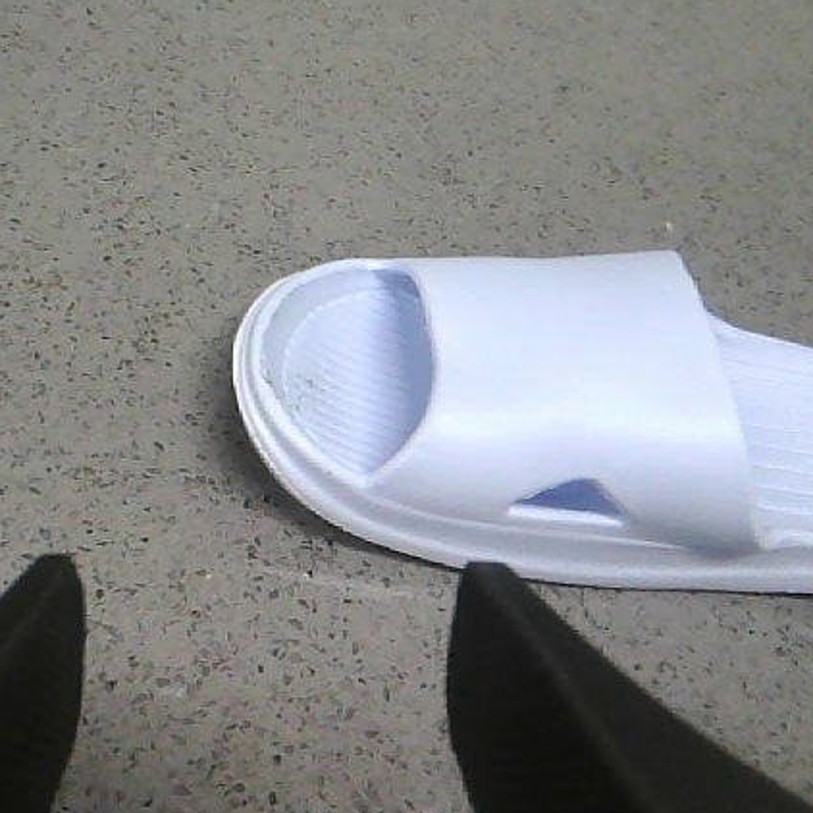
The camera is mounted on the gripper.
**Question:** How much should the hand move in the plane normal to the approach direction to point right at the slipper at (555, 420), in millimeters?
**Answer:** Right: 70 millimeters; down: 25 millimeters.

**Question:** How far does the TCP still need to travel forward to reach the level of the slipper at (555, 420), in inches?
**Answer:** Roughly 4.5 inches.

